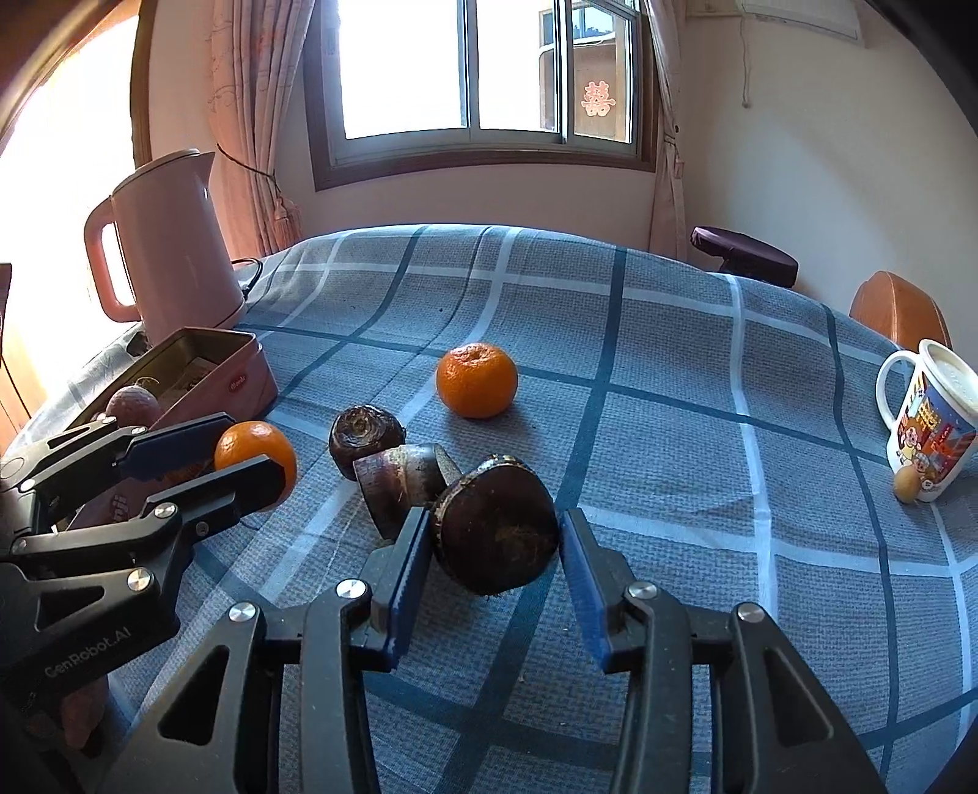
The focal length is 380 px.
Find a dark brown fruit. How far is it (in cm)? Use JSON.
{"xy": [402, 478], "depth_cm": 14.2}
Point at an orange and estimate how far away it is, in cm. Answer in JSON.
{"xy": [477, 378], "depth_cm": 20.4}
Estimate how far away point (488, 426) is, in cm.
21.5
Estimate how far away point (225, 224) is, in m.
0.76
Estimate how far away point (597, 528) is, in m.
0.16
